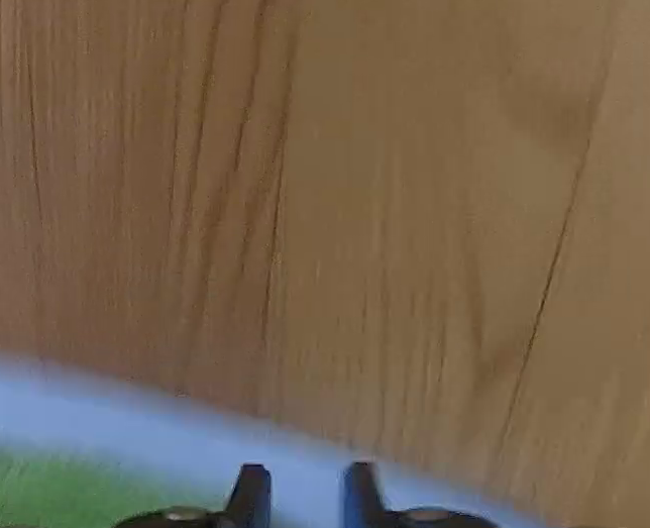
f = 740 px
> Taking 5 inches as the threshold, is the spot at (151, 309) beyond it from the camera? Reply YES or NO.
YES
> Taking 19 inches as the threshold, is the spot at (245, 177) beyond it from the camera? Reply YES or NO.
NO
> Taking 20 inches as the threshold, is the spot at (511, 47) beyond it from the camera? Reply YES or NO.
NO
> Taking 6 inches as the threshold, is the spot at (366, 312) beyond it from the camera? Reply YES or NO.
YES
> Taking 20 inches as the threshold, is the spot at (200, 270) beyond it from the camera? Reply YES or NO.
NO
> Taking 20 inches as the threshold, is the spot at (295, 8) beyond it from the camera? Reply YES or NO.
NO
